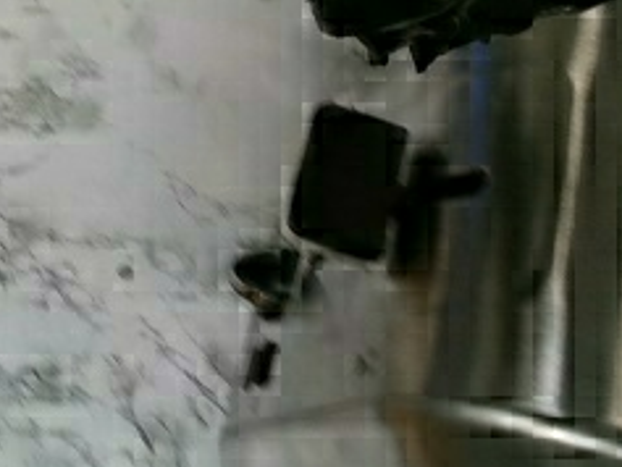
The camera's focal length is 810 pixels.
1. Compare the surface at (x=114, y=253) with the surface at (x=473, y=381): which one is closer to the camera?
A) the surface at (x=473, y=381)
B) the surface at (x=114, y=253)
A) the surface at (x=473, y=381)
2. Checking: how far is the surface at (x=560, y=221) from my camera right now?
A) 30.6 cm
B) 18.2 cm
B) 18.2 cm
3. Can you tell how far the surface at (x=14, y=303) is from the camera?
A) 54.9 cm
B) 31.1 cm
B) 31.1 cm
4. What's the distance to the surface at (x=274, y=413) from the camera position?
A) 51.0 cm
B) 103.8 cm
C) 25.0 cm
C) 25.0 cm
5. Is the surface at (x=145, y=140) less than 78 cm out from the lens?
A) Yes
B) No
A) Yes
